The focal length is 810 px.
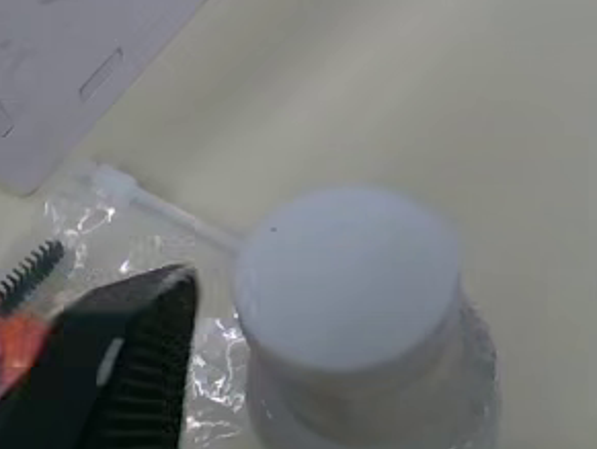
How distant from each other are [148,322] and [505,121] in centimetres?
15.0

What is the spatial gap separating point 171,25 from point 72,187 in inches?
2.55

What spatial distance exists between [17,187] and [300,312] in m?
0.172

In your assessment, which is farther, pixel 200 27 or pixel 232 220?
pixel 200 27

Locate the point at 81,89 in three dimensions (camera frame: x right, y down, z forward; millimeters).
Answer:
(-63, -39, 236)

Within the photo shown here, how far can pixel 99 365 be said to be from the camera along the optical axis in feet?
0.253

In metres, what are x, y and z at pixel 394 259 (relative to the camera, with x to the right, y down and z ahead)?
(0.009, 0.003, 0.080)

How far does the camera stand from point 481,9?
0.791 ft

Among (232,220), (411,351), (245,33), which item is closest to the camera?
(411,351)

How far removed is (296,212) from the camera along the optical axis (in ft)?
0.277

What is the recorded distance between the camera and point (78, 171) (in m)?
0.233

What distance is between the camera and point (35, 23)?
0.700ft

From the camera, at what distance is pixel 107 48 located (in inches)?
9.42

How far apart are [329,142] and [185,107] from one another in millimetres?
48

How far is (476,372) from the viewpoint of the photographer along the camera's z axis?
9.1 cm

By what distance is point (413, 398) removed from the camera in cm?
8.3

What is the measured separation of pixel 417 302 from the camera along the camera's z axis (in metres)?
0.077

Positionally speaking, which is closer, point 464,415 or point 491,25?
point 464,415

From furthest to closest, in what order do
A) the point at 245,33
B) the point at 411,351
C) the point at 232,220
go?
1. the point at 245,33
2. the point at 232,220
3. the point at 411,351

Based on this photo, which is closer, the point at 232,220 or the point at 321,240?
the point at 321,240

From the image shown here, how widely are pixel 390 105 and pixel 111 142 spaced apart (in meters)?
0.083

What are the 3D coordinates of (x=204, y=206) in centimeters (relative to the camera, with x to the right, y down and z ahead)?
(-2.5, -0.5, 21.8)
